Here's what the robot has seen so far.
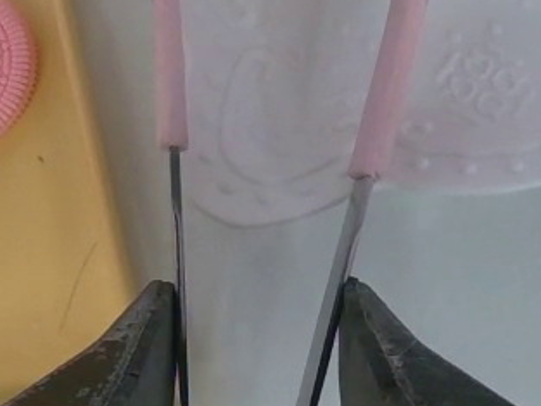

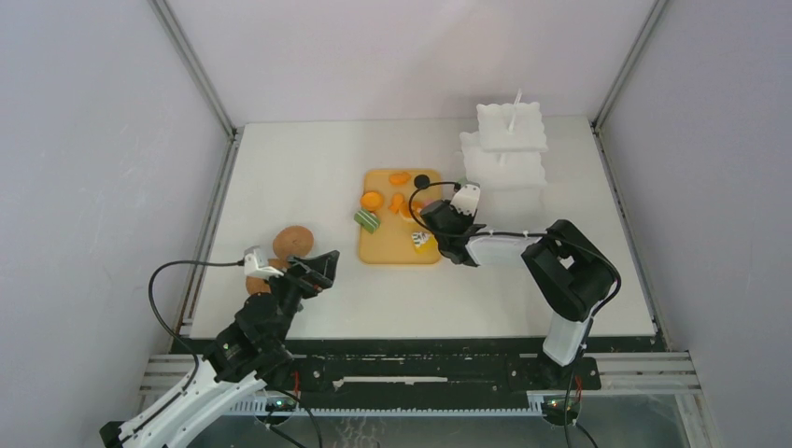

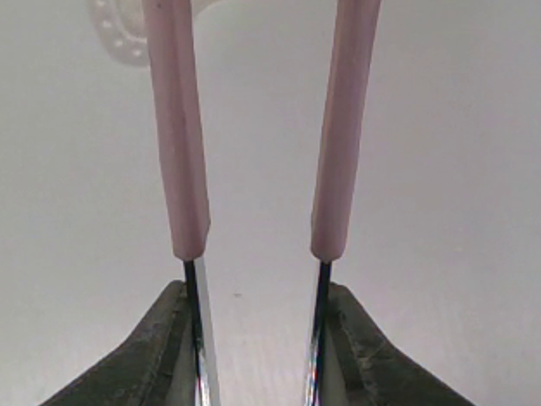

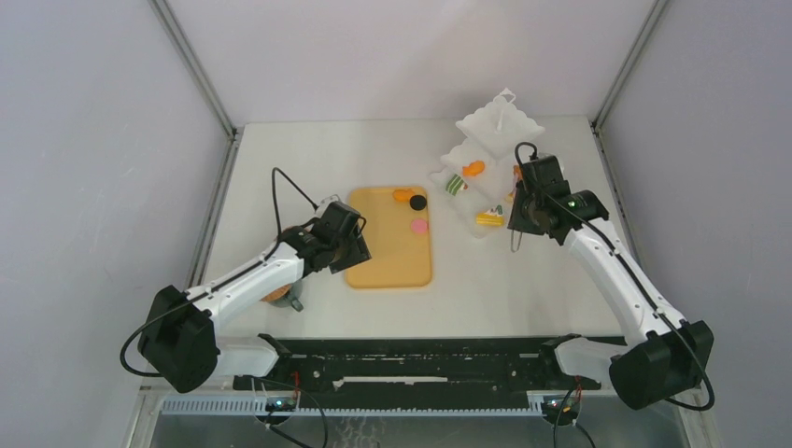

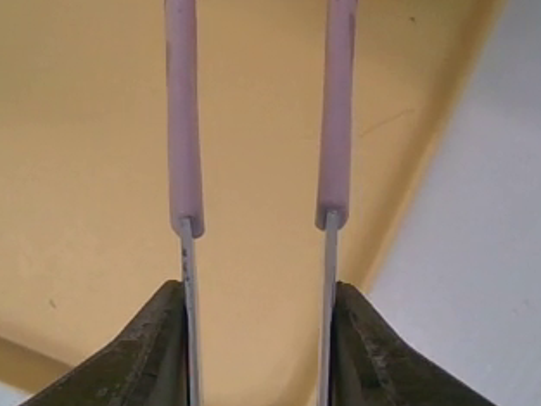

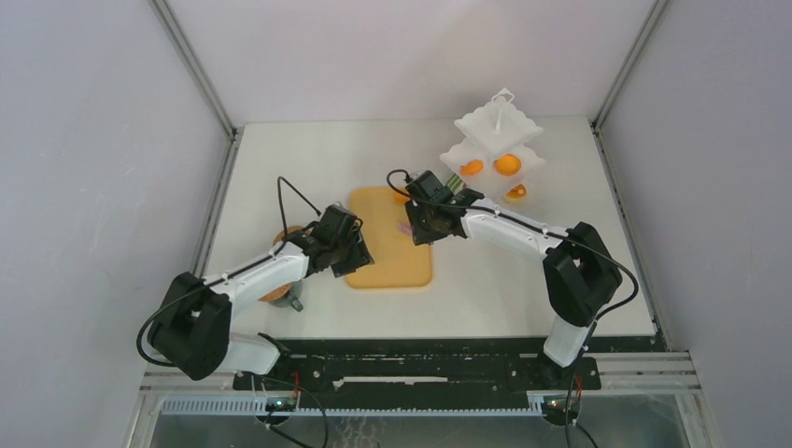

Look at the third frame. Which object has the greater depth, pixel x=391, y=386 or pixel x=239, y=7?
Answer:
Pixel x=239, y=7, it's more distant.
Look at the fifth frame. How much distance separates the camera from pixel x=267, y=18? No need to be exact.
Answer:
About 209 mm from the camera.
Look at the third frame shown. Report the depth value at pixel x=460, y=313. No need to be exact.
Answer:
Pixel x=460, y=313 sits about 326 mm away.
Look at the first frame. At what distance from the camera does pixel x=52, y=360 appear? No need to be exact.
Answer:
I'd say 178 mm.
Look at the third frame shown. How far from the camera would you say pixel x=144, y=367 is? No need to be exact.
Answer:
Looks like 98 mm.
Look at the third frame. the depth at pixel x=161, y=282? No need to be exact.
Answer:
339 mm or so.
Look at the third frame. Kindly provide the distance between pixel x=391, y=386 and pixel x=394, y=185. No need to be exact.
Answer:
Roughly 229 mm.
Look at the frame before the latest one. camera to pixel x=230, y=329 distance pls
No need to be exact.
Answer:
It's about 241 mm away.
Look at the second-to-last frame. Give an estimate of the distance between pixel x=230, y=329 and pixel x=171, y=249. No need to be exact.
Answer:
It comes to 32 mm.
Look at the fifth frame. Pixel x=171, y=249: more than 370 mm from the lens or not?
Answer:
nope
